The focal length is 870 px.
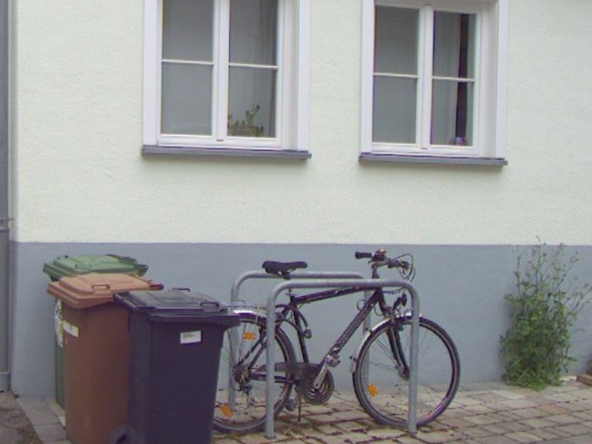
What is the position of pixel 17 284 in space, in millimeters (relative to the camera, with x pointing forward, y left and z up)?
(5340, 1778, -388)

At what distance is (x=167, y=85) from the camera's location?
6.40 meters

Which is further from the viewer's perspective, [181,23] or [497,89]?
[497,89]

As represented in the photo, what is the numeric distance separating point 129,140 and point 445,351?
2393mm

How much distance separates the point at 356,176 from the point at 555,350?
2164 mm

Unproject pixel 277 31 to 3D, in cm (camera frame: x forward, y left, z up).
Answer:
(628, 15, 130)

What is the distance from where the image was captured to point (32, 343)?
5.46 metres

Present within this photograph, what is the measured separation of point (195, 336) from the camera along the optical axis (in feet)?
13.6

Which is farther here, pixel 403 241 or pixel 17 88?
pixel 403 241

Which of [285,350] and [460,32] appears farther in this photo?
[460,32]

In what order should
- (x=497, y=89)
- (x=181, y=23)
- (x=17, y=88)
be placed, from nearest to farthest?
(x=17, y=88), (x=181, y=23), (x=497, y=89)

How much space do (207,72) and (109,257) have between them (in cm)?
152

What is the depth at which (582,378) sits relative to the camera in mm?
7239

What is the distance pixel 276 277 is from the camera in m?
5.15

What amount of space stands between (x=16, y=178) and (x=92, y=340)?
1439 mm

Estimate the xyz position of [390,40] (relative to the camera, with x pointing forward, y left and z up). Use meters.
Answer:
(7.14, -0.71, 1.37)

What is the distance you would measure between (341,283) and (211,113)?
1501mm

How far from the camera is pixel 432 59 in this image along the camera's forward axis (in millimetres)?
7362

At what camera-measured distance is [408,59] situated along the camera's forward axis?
6769mm

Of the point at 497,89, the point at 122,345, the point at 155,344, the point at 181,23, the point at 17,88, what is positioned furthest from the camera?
the point at 497,89

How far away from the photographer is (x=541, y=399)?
658cm

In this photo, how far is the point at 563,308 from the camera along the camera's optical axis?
7274 millimetres

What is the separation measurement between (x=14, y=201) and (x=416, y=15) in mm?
3349
